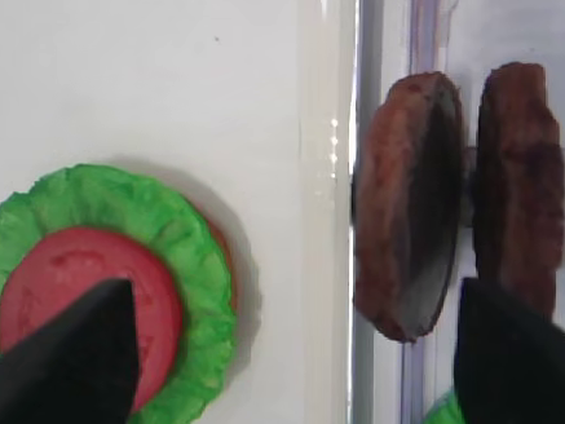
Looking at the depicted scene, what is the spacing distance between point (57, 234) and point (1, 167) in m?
0.058

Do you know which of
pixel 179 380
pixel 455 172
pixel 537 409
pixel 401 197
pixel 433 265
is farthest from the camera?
pixel 179 380

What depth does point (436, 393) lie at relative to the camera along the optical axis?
0.277 meters

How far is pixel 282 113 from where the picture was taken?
269 mm

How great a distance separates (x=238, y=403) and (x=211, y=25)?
0.170 metres

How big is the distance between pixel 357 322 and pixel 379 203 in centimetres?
10.8

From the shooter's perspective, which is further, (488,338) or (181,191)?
(181,191)

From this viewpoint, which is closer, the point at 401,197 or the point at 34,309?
the point at 401,197

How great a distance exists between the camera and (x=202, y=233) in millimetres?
260

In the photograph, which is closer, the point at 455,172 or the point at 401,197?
the point at 401,197

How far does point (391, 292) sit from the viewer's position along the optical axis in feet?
0.610

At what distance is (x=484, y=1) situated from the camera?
249mm

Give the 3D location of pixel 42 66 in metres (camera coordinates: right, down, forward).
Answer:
(-0.108, -0.066, 0.287)

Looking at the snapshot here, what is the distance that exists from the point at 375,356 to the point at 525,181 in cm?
13.6

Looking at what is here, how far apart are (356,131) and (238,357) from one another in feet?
0.378

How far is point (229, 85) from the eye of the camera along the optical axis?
27.2 cm

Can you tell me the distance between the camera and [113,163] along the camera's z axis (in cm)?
28.8

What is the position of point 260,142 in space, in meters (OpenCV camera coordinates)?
(-0.010, -0.030, 0.273)

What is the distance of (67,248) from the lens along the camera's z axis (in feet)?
0.872

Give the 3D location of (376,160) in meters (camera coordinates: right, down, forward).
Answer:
(0.028, -0.015, 0.183)

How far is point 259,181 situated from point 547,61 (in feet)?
0.418

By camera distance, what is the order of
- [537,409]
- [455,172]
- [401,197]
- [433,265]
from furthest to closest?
[455,172] > [433,265] > [401,197] > [537,409]

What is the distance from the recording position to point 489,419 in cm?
10.5
